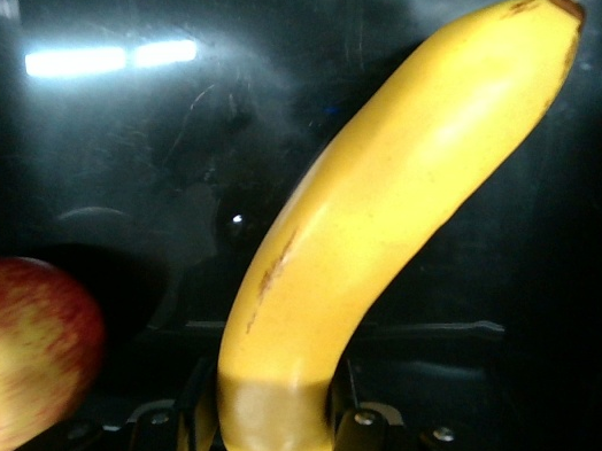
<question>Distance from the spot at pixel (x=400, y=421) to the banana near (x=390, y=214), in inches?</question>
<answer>Straight line: 2.3 inches.</answer>
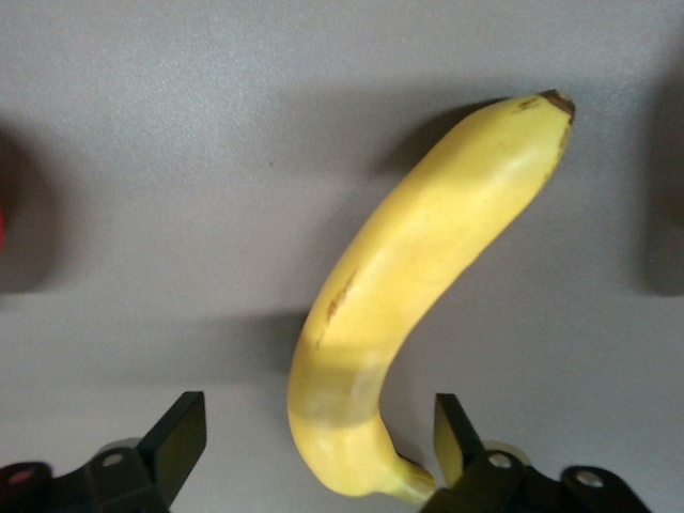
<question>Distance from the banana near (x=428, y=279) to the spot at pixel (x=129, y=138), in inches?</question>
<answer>Straight line: 5.1 inches.</answer>
